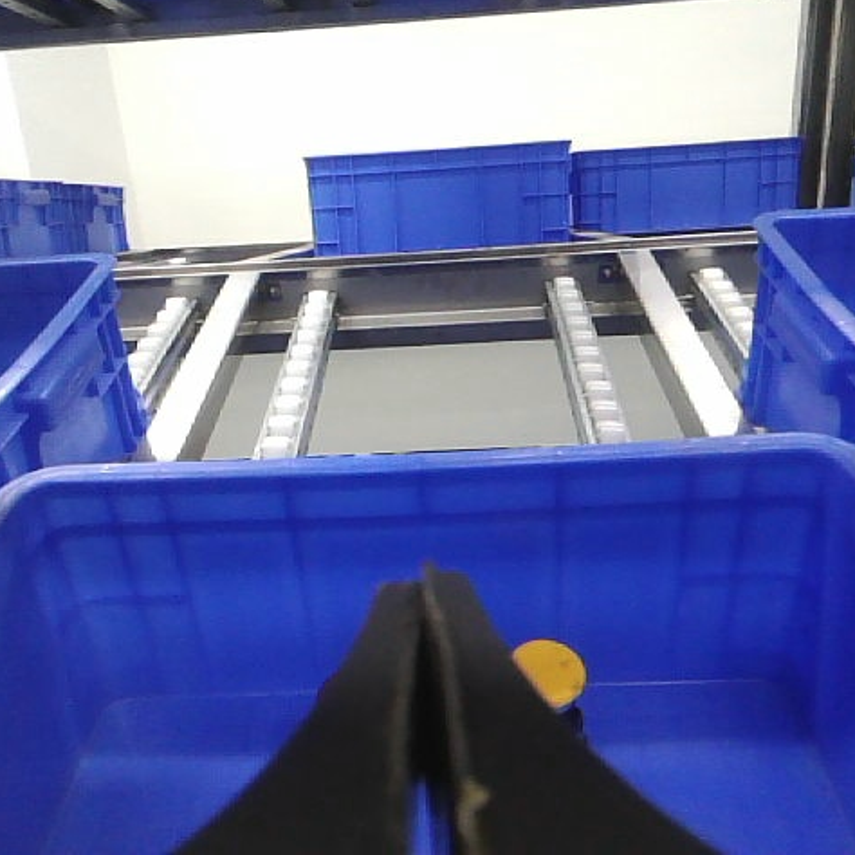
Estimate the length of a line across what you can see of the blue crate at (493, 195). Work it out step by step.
Physical size ≈ 42.0 cm
Edges: (313, 207), (567, 191)
Apparent size = √((567 - 313)² + (207 - 191)²) = 255 px
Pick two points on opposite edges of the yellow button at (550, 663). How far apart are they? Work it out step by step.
Physical size ≈ 3.5 cm
Edges: (532, 640), (577, 697)
Apparent size = √((577 - 532)² + (697 - 640)²) = 73 px
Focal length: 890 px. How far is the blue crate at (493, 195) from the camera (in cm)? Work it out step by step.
Depth = focal length × physical size / apparent size = 890 × 42.0 / 255 = 146.6 cm
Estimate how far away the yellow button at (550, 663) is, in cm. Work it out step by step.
Depth = focal length × physical size / apparent size = 890 × 3.5 / 73 = 42.7 cm
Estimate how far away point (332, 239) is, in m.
1.485
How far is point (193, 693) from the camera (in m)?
0.528
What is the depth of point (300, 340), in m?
0.993
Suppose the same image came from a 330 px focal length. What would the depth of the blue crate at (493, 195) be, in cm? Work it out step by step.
Depth = focal length × physical size / apparent size = 330 × 42.0 / 255 = 54.4 cm
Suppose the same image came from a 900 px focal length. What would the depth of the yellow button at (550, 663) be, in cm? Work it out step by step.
Depth = focal length × physical size / apparent size = 900 × 3.5 / 73 = 43.2 cm
